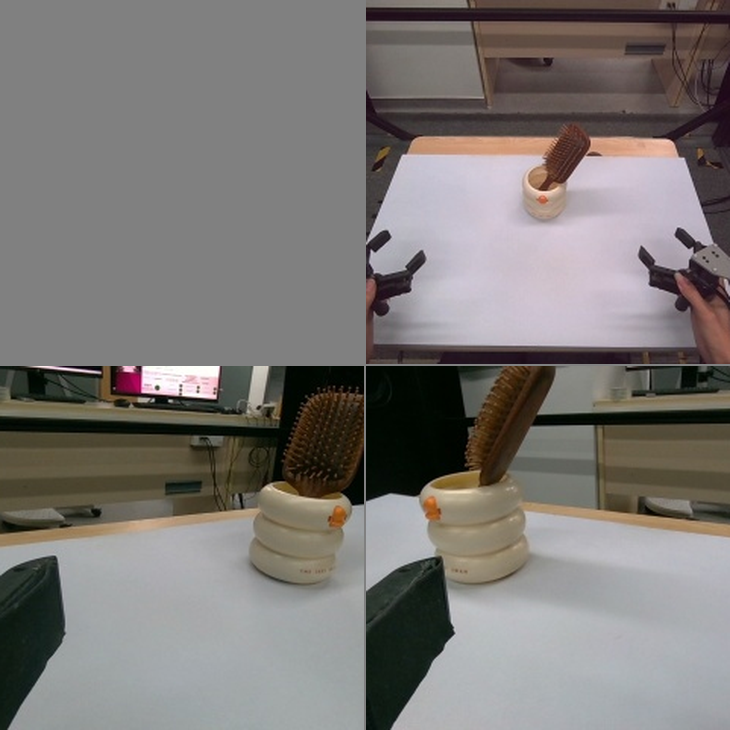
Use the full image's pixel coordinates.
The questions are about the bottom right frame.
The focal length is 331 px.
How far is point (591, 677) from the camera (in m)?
0.221
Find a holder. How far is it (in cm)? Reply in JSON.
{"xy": [474, 527], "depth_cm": 31.4}
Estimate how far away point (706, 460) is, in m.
1.347
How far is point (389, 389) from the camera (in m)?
1.459
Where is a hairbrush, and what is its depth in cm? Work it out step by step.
Pixel: (509, 418)
Opposite edges: (481, 407), (527, 430)
Size in pixels = √((527 - 481)² + (430 - 407)²) = 51 px
True size ≈ 4.5 cm
Distance from the camera = focal length × true size / size in pixels = 331 × 4.5 / 51 = 29.2 cm
